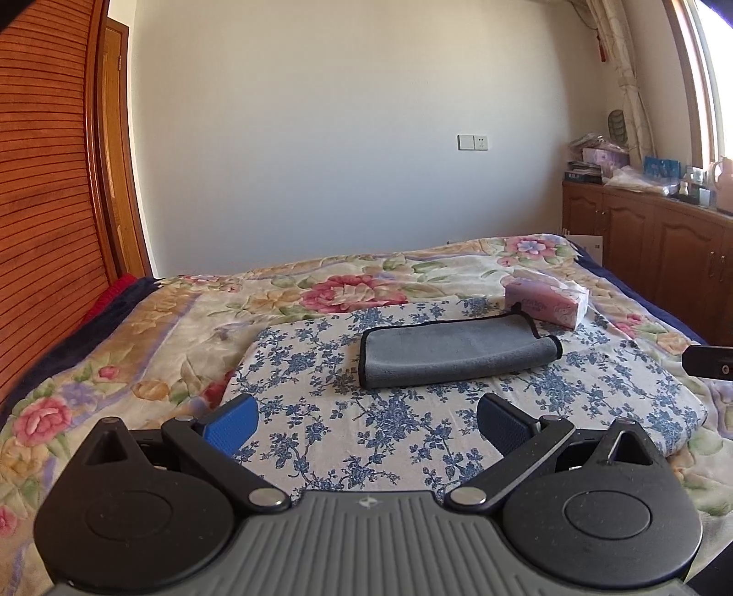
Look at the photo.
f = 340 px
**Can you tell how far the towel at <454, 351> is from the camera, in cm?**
Approx. 50.8 cm.

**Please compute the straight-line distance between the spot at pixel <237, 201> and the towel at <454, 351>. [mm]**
Approx. 1604 mm.

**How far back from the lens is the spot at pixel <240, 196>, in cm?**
Approx. 167.8 cm.

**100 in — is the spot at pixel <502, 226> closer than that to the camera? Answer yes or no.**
Yes.

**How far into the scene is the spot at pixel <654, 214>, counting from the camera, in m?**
Approx. 1.023 m.

